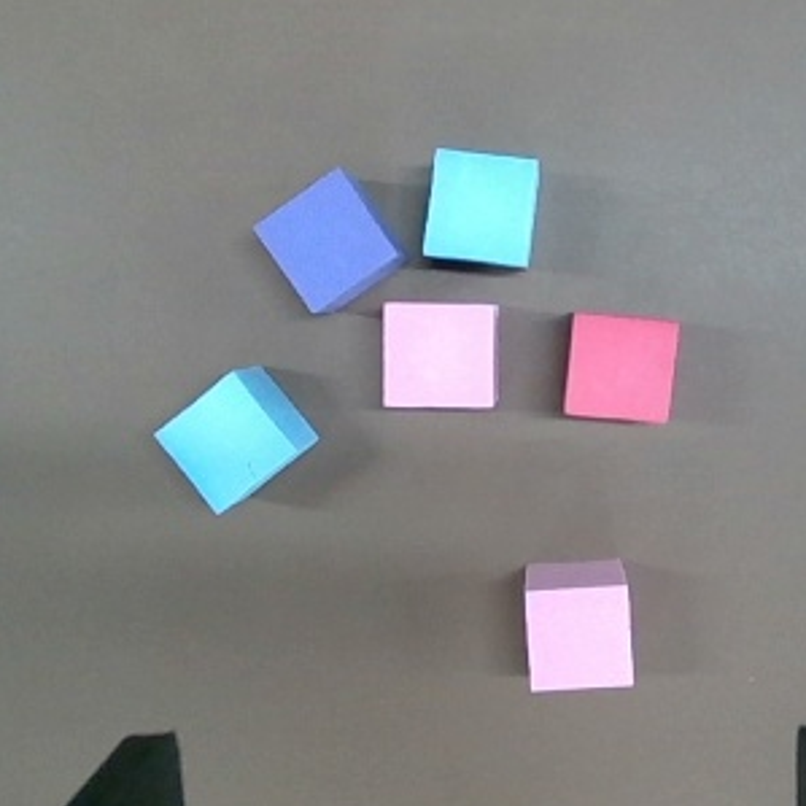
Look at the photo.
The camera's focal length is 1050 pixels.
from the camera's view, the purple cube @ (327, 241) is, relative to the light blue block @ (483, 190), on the left.
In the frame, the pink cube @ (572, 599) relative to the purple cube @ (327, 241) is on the right.
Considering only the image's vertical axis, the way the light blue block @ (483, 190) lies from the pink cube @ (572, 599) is up.
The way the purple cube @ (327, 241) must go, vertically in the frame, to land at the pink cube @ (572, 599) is down.
